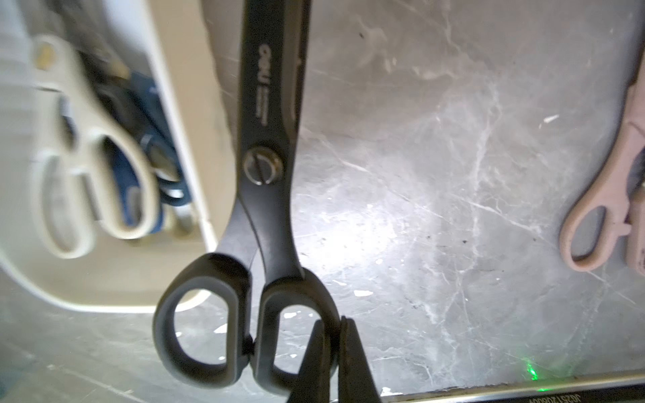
Checking the surface at <560, 355> against the surface at <504, 63>, the farther from the camera turns out to be the surface at <560, 355>.
Along the camera's viewing axis, the surface at <318, 157> is 17.5 cm out.
In this image, the depth of the surface at <556, 319> is roughly 20.1 cm.
Measured point to point, the surface at <140, 240> and the surface at <504, 63> are 30.7 cm apart.
